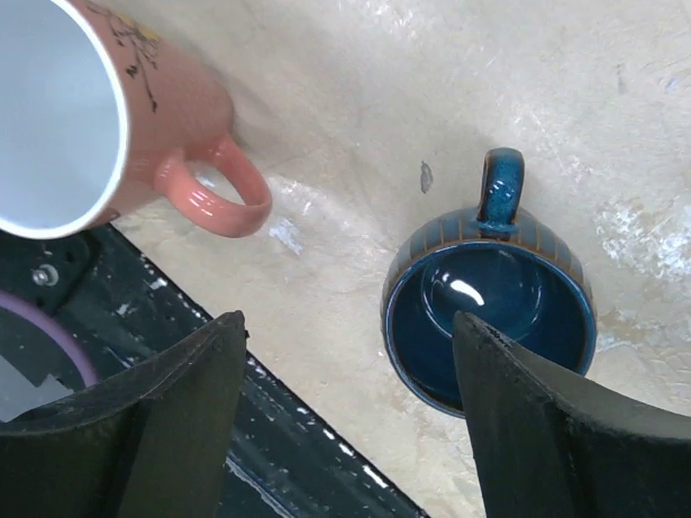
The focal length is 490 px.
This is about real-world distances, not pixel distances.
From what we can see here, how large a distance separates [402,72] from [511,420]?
0.567ft

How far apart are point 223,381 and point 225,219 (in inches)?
2.76

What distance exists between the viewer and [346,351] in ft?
0.88

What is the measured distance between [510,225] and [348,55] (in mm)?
112

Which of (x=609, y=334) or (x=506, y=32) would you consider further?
(x=609, y=334)

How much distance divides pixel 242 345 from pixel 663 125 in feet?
0.64

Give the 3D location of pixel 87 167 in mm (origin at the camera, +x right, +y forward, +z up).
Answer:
(-114, 215, 40)

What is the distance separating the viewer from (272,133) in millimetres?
246

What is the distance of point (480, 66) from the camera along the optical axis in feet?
0.70

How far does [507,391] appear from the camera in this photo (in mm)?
99

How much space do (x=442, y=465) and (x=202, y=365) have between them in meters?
0.21

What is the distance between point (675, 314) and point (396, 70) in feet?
0.56

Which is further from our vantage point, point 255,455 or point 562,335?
point 255,455

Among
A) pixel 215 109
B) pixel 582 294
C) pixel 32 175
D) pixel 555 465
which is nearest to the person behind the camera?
pixel 555 465

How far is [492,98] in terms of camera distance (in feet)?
0.71

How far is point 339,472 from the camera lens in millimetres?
286

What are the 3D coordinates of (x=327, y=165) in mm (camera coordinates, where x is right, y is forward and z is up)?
(-9, 243, 46)

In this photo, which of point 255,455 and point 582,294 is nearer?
point 582,294

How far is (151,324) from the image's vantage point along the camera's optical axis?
290mm

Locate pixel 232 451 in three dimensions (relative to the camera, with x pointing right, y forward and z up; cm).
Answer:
(-7.0, 29.9, -11.8)

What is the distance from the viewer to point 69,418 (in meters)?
0.07

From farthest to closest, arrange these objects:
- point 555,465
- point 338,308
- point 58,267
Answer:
point 58,267
point 338,308
point 555,465

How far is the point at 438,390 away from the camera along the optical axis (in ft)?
0.66
